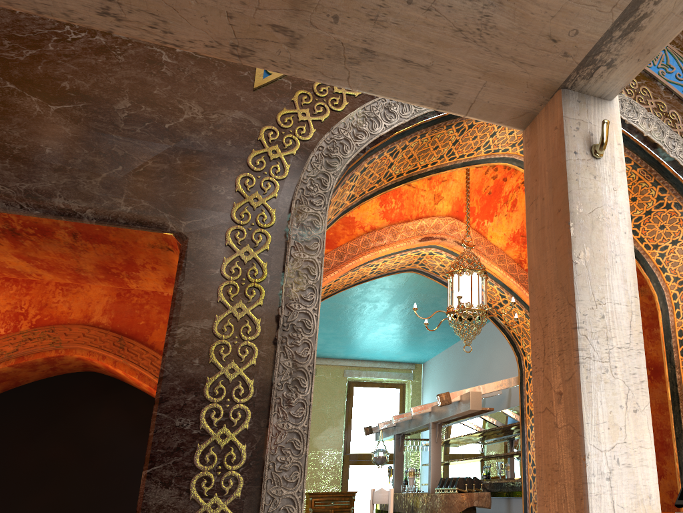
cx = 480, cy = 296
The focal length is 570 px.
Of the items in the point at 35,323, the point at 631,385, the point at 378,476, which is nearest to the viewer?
the point at 631,385

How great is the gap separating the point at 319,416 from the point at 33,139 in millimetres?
11424

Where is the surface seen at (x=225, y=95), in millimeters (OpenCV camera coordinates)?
(-1598, -1259, 3544)

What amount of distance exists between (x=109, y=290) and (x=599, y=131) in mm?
5846

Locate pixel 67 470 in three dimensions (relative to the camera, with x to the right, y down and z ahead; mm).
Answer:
(-4246, 1799, 5905)

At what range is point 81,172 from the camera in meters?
3.09

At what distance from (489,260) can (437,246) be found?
717mm

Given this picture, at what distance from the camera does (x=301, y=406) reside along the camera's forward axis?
10.2ft

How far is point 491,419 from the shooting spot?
1067 centimetres

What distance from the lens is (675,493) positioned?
782 cm

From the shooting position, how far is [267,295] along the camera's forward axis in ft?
10.8

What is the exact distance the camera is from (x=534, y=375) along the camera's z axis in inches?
65.1

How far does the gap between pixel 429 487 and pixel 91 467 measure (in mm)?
4718

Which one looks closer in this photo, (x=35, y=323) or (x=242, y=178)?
(x=242, y=178)

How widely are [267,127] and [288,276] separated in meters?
1.02

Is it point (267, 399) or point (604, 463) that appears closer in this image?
point (604, 463)

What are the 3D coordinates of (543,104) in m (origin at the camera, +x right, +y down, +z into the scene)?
(0.19, -0.60, 1.79)

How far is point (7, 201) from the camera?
9.55ft

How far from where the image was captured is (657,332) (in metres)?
8.54

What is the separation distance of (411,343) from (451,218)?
5.95m

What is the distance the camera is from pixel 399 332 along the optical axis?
39.3ft

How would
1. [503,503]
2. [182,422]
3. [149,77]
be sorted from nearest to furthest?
1. [182,422]
2. [149,77]
3. [503,503]

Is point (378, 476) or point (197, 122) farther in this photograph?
point (378, 476)
